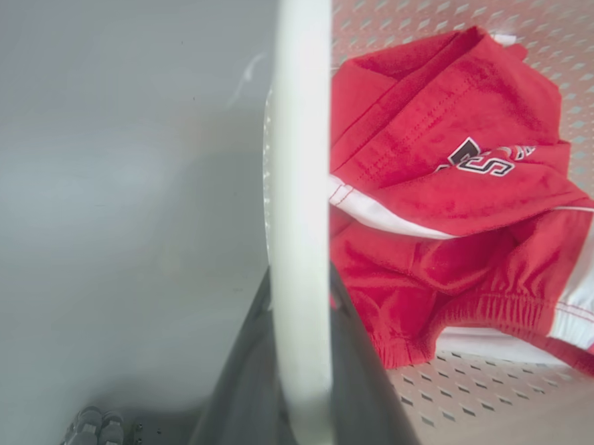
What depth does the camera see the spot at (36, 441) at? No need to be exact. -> around 35cm
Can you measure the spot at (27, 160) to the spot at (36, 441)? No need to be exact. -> around 31cm
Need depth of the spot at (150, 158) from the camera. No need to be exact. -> around 38cm
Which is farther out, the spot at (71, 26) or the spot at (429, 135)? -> the spot at (71, 26)
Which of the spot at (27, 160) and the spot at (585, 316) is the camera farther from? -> the spot at (27, 160)
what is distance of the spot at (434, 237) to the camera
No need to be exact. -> around 18cm
